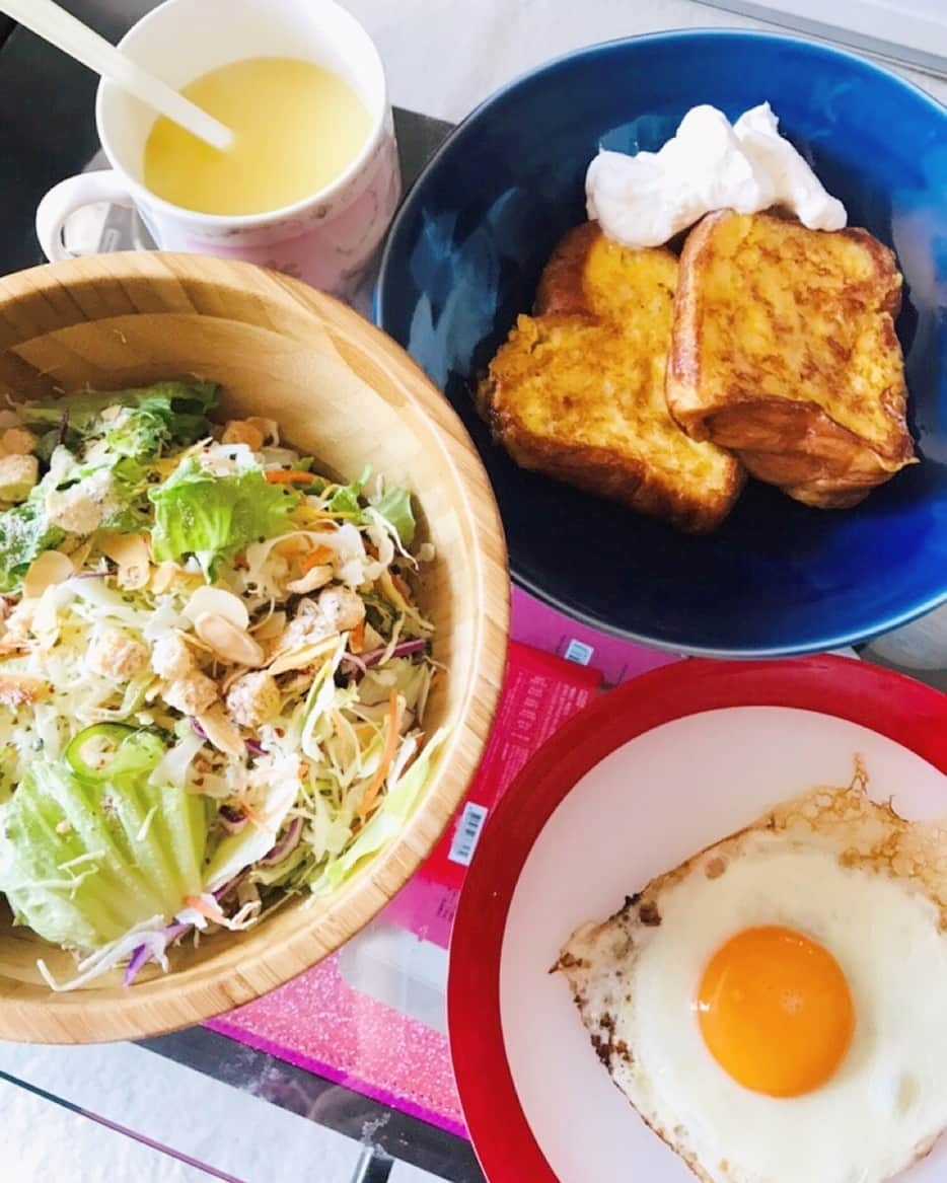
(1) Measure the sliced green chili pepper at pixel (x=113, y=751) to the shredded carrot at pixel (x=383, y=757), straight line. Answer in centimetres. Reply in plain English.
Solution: That's roughly 8.8 cm.
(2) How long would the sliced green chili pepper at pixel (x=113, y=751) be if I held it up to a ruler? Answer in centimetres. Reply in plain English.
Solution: Around 3.2 cm long.
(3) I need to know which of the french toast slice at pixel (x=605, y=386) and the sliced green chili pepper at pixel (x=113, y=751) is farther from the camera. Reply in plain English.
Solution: The french toast slice lies farther out.
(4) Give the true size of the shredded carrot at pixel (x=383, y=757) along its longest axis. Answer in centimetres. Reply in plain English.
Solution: Best guess, 4.3 cm.
